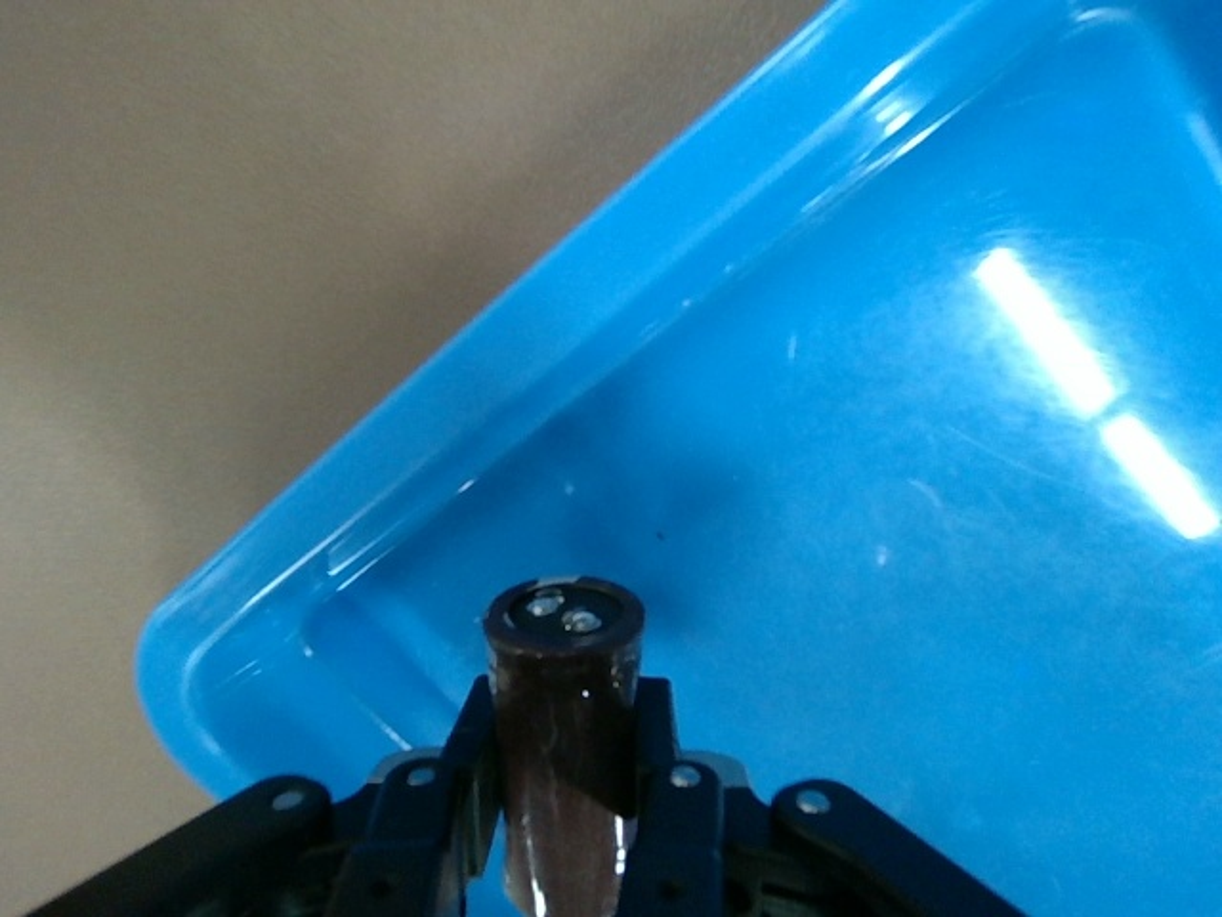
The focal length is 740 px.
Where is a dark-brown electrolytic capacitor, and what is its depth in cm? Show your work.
Location: (562, 635)
Edges: (499, 747), (632, 747)
Apparent size = 632 - 499 = 133 px
Actual size: about 2.3 cm
Depth = focal length * actual size / apparent size = 740 * 2.3 / 133 = 12.8 cm
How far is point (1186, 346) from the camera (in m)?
0.131
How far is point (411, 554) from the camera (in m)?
0.168
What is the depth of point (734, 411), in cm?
14.6
